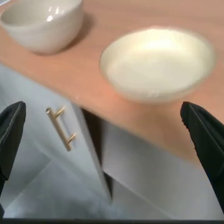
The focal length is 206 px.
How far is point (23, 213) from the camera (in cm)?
99.4
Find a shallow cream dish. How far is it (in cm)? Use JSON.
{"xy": [158, 63], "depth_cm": 30.6}
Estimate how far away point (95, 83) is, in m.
0.296
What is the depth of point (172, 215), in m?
0.505
